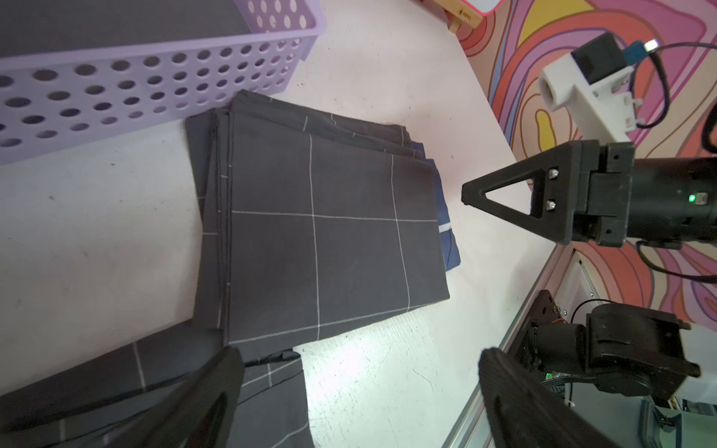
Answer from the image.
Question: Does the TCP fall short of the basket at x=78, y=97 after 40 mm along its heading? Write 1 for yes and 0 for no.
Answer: 1

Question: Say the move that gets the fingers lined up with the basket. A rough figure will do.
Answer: 150 mm to the left and 83 mm up

